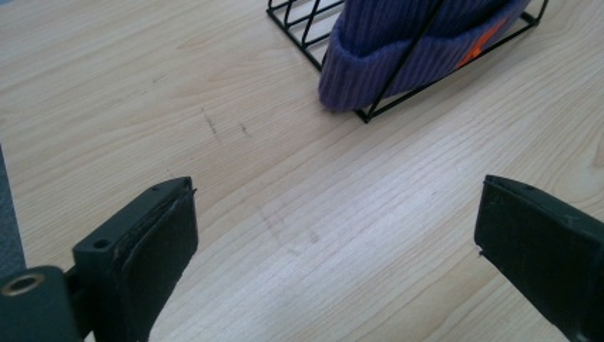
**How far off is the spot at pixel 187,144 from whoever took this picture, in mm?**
238

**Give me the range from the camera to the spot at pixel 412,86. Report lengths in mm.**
233

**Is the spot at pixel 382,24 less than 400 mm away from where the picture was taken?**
Yes

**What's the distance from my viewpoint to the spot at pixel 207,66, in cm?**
27.5

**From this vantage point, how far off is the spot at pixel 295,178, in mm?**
220

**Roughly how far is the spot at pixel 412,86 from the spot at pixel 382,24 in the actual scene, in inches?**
2.7

